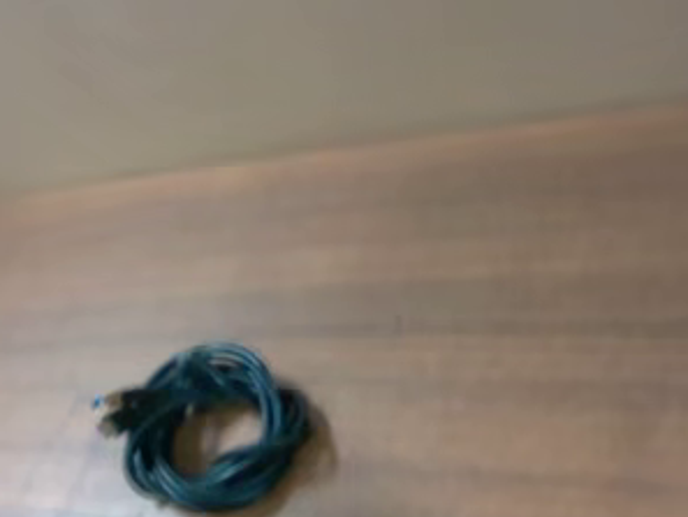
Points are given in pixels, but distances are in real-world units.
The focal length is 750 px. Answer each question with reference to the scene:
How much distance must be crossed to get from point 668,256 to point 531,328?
3.77 inches

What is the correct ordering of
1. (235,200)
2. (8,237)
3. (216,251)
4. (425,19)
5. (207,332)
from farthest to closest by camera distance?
(8,237) > (235,200) > (216,251) > (425,19) > (207,332)

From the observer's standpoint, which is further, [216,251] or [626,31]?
[216,251]

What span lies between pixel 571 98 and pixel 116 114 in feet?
1.385

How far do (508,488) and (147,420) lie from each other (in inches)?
8.48

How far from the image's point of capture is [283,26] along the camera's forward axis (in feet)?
2.048

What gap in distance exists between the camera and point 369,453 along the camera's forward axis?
0.424 meters

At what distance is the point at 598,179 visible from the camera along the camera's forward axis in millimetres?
543

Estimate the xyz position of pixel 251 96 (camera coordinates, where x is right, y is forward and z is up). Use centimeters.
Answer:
(-8.4, 67.9, 14.6)

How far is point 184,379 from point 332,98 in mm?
300

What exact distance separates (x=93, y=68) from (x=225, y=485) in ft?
1.483

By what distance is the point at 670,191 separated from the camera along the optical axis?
0.510 meters

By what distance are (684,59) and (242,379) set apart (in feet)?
1.293

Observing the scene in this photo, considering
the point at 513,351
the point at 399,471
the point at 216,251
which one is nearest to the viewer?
the point at 399,471

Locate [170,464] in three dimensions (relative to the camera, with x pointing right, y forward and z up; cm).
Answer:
(-10.4, 43.9, -12.3)

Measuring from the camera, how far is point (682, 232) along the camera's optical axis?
18.81 inches

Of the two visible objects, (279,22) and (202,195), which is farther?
(202,195)

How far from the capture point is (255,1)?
24.16 inches

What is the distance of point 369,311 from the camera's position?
513mm

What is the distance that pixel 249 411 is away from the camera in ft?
1.564

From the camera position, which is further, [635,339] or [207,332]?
[207,332]

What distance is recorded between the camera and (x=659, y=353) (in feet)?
1.363

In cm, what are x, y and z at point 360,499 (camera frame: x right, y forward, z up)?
(0.9, 40.3, -13.1)
